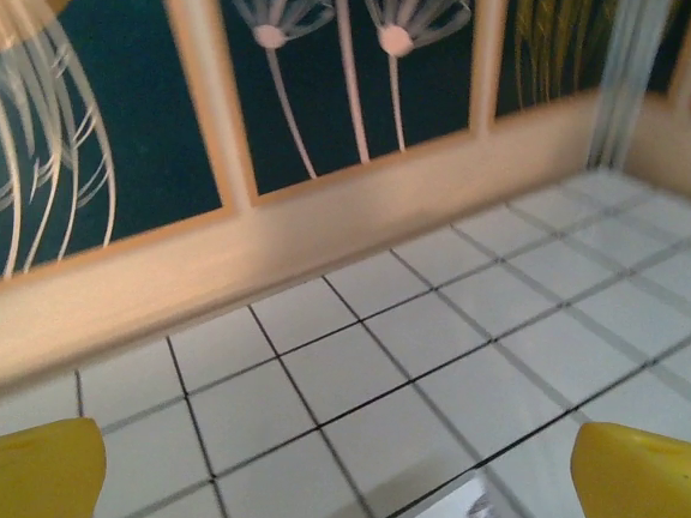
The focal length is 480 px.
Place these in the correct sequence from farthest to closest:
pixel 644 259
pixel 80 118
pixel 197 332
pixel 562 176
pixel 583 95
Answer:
pixel 562 176 → pixel 583 95 → pixel 644 259 → pixel 197 332 → pixel 80 118

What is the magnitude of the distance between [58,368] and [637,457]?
1.870 feet

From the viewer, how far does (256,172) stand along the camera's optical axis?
533 mm

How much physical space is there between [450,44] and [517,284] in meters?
0.296

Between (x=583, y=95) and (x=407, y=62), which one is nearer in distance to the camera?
(x=407, y=62)

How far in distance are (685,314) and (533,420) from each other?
22.3 centimetres

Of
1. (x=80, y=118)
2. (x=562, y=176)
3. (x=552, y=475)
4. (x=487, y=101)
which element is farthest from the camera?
(x=562, y=176)

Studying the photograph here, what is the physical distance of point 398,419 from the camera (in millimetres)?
421

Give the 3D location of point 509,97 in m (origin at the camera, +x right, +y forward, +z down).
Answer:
(0.223, 0.659, -0.220)

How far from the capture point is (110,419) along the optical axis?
1.458ft

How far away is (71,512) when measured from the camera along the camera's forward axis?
81 millimetres

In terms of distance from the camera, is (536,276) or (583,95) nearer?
(536,276)

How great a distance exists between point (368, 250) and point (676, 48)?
50.6 cm

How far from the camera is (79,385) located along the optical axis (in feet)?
1.587

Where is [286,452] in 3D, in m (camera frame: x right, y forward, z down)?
(-0.051, 0.403, 0.167)

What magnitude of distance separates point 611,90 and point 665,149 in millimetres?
119

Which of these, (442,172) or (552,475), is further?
(442,172)

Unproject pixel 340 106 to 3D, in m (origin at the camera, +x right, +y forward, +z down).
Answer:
(-0.006, 0.546, -0.174)

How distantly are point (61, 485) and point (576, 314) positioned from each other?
1.710 ft

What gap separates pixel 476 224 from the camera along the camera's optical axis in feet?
2.183

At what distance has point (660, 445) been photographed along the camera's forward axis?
8.0 centimetres

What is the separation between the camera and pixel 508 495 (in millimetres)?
358

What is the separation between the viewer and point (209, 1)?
1.423ft
